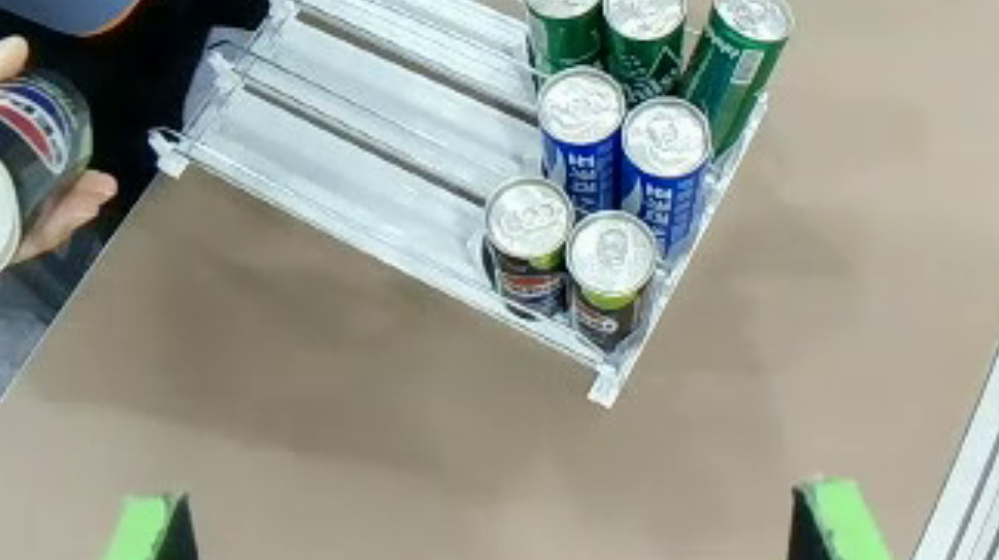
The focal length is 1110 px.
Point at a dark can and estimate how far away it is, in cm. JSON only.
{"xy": [610, 249], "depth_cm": 62.2}
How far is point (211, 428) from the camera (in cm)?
72.2
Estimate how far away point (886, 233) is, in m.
0.744
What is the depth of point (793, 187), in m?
0.765
